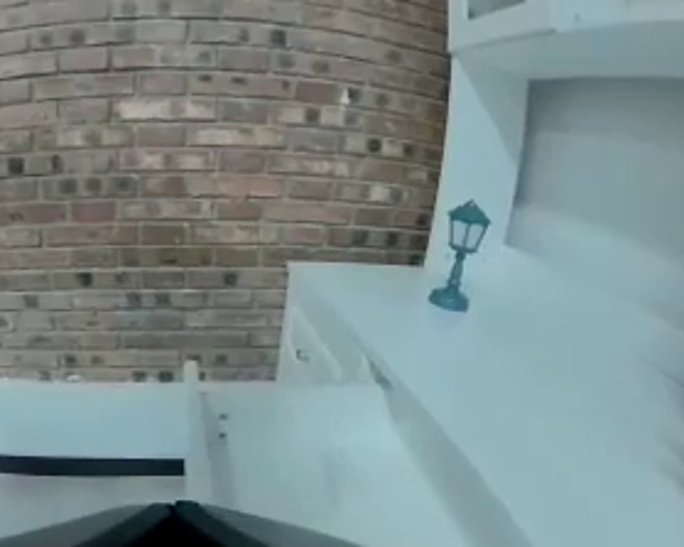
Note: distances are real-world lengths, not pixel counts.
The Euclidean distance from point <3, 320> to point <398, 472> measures 39.8 inches.
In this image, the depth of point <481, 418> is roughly 16.9 inches.
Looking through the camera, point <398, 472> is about 18.6 inches away.
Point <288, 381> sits 33.8 inches from the camera.
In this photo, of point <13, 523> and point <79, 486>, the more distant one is point <79, 486>.
